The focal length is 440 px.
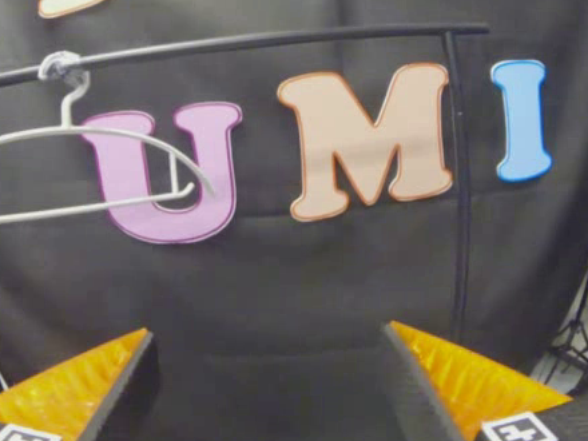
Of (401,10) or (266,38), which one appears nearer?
(266,38)

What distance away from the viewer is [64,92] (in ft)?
2.324

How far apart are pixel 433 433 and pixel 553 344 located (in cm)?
143.7

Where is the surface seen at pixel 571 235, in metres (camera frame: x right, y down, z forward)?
(0.724, 0.075, 0.953)

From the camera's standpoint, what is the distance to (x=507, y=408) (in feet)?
0.323

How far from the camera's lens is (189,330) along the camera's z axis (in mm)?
843

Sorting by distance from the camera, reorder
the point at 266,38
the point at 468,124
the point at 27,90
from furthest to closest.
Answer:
the point at 468,124 > the point at 27,90 > the point at 266,38

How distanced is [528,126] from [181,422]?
109.9cm

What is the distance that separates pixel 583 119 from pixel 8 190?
4.222 feet

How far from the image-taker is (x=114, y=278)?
2.630ft

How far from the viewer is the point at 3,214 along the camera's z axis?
694 millimetres

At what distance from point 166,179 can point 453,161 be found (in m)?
0.581

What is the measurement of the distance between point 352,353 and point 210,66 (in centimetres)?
73.6

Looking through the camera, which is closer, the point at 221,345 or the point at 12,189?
the point at 12,189

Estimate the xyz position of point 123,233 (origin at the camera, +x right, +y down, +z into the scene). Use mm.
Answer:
(-328, 36, 787)

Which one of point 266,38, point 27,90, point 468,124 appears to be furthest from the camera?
point 468,124

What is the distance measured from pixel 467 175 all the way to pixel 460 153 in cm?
3.4

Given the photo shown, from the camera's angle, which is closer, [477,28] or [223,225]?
[477,28]

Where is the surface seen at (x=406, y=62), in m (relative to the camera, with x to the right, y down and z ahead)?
(0.230, -0.346, 0.772)

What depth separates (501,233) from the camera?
89.2 centimetres

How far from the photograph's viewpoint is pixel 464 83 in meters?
0.799

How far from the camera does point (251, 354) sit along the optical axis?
2.860 feet

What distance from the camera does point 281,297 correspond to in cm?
85.2
